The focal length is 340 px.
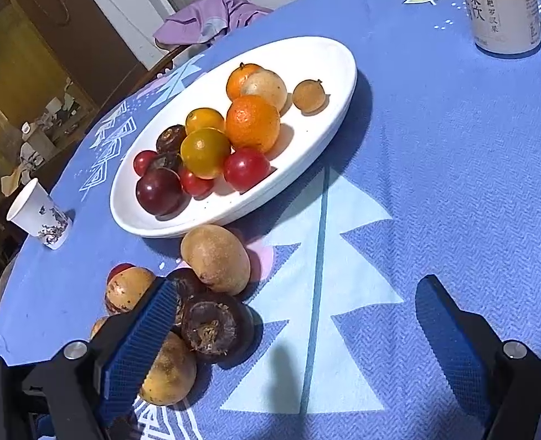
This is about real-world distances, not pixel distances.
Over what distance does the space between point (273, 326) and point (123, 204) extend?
191mm

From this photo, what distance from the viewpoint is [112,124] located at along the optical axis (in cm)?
60.6

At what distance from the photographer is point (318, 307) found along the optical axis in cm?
17.5

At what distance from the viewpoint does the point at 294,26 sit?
43.0 centimetres

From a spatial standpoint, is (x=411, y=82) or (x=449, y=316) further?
(x=411, y=82)

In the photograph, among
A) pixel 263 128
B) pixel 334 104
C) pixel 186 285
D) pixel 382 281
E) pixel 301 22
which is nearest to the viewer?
pixel 382 281

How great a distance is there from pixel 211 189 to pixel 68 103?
1570mm

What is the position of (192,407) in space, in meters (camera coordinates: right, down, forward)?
(-0.047, 0.110, 0.175)

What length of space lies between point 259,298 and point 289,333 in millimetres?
32

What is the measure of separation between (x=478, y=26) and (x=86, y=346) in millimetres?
309

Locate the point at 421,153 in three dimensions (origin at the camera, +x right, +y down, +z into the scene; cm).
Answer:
(9.5, -4.1, 19.9)

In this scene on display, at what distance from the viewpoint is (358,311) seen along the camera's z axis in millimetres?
162

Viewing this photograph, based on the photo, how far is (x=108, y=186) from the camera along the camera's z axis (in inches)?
16.94

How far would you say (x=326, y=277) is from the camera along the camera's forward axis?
0.18 meters

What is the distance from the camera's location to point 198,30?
40.59 inches

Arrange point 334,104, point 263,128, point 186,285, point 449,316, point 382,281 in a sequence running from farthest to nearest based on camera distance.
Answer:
point 334,104
point 263,128
point 186,285
point 382,281
point 449,316

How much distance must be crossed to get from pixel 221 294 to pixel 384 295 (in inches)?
3.40

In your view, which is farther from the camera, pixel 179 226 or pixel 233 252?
pixel 179 226

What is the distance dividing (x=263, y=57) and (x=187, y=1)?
4.286 ft

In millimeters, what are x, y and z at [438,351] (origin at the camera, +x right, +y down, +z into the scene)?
(50, 41, 90)

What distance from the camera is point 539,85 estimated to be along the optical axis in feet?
0.56

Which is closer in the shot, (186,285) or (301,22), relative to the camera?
(186,285)

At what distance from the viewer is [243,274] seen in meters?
0.19
